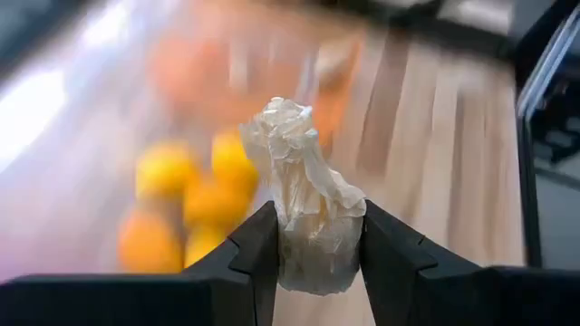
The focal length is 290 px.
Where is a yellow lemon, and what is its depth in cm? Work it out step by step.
Position in the image: (168, 168)
Endpoints: (137, 171), (199, 168)
Size in pixels = √((199 - 137)² + (171 - 168)²) = 62 px
Physical size ≈ 6.4 cm
Distance = focal length × physical size / size in pixels = 290 × 6.4 / 62 = 29.9 cm
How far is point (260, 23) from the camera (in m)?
0.492
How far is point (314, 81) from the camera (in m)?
0.444
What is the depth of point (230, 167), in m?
0.317
